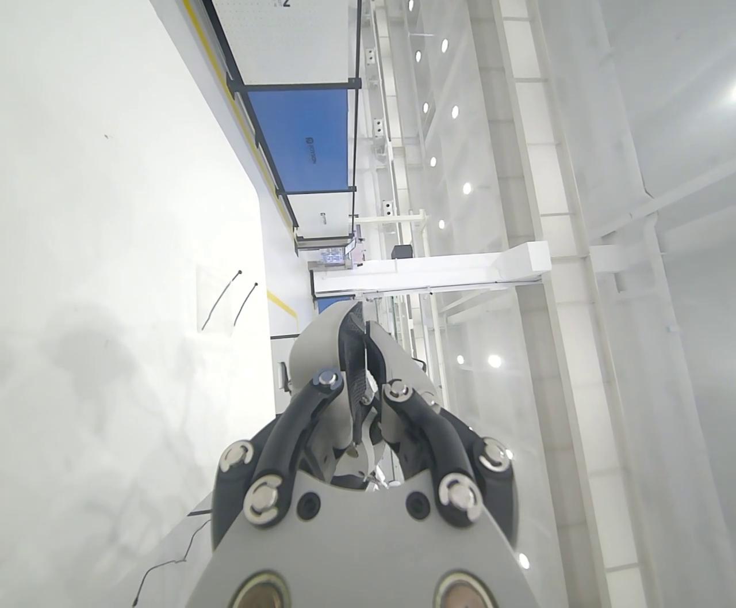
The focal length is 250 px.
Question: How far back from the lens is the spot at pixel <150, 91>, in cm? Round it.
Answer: Approximately 27 cm.

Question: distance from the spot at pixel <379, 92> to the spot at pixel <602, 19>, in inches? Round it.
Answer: Approximately 118 in.

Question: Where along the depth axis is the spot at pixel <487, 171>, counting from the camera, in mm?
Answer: Approximately 3798 mm.

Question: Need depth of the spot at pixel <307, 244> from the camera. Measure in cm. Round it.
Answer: Approximately 327 cm.

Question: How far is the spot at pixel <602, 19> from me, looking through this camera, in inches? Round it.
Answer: Approximately 110 in.

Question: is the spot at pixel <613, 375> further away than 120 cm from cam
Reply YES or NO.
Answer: YES.

